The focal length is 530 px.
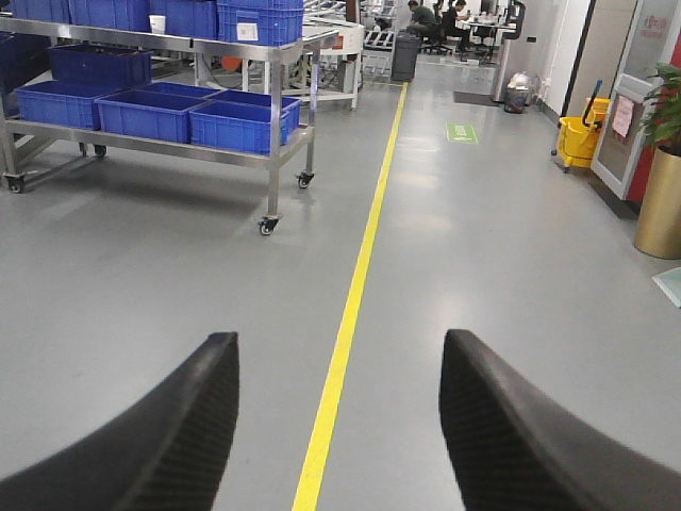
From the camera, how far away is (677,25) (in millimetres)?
2830

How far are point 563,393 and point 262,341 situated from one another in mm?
1016

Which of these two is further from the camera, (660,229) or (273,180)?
(660,229)

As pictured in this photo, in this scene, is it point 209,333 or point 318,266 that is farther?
point 318,266

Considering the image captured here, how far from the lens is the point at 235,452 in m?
1.395

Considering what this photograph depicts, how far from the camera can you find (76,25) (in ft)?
7.958

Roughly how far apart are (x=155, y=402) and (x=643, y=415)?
1.944m

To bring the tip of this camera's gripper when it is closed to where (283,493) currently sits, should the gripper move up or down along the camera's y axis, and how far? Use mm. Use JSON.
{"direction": "down", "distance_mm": 595}

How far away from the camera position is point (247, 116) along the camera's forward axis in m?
2.732

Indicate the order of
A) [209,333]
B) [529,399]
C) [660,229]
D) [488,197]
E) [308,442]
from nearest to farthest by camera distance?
[529,399]
[308,442]
[209,333]
[660,229]
[488,197]

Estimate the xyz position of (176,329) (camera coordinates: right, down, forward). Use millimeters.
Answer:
(-575, 319, 1851)

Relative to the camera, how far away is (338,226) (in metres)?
2.766

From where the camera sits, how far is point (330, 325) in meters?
1.950

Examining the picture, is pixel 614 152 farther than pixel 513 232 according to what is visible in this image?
Yes

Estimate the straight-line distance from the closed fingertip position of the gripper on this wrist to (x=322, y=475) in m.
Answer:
1.365

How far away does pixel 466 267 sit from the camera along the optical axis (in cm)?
246.5

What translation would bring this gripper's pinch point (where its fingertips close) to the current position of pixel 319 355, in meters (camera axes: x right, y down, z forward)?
(-0.070, 0.367, 1.673)

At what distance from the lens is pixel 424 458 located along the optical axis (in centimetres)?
143.7

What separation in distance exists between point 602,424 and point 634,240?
1.592 m

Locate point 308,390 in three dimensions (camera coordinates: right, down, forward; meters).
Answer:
(-0.100, 0.470, 1.634)

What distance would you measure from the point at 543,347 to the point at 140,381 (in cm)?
139.4

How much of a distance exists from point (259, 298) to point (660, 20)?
2803 mm

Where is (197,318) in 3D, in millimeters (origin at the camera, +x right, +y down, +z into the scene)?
(-520, 293, 1919)

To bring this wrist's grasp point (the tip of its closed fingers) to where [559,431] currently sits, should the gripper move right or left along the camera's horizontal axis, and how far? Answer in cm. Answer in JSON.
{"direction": "right", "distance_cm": 3.2}

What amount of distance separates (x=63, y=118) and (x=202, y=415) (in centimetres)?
294.7

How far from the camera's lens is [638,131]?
121.48 inches

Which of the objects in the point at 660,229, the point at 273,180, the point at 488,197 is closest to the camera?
the point at 273,180
